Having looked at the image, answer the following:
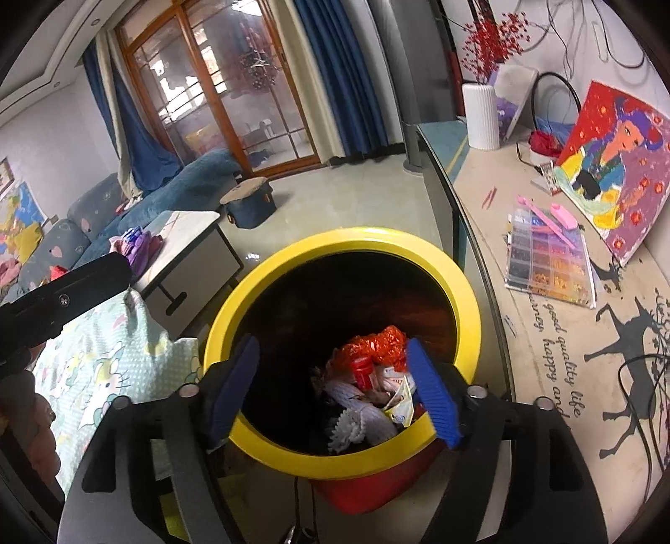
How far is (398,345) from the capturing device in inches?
13.92

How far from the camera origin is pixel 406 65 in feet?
3.329

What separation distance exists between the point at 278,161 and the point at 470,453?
255.6 centimetres

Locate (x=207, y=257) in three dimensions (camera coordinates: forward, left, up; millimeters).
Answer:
(840, 451, 62)

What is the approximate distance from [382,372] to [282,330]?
0.570 feet

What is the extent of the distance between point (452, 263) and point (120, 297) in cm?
45.7

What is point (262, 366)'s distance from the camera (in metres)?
0.303

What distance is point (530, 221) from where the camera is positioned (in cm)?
31.0

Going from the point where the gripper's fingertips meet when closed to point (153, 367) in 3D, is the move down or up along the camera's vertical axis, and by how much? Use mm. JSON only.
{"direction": "down", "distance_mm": 55}

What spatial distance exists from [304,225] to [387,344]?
1149mm

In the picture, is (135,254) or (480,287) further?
(135,254)

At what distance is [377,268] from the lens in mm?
309

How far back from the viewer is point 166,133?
6.632 feet

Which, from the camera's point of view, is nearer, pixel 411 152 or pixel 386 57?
pixel 386 57

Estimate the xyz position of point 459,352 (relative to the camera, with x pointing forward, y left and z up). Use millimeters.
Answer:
(172, -96, -59)

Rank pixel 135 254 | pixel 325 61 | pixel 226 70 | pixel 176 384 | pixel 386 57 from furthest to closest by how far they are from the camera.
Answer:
pixel 226 70 → pixel 325 61 → pixel 386 57 → pixel 135 254 → pixel 176 384

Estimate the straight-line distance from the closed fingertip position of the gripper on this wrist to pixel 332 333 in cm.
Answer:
27.7

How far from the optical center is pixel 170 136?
205.5cm

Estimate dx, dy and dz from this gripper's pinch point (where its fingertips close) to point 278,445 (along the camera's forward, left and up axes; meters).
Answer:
(0.041, 0.045, -0.100)

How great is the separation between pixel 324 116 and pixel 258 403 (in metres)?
1.858

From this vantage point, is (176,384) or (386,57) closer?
(176,384)

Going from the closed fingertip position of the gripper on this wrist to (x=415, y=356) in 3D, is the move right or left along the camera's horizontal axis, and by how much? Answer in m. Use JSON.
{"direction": "right", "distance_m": 0.036}

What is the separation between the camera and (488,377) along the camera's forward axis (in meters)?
0.266

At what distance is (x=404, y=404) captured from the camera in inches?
12.56

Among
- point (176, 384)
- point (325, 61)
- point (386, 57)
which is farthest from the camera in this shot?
point (325, 61)

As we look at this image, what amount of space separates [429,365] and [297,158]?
2360 millimetres

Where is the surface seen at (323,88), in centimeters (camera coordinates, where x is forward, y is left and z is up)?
(140.6, 6.7, 125.8)
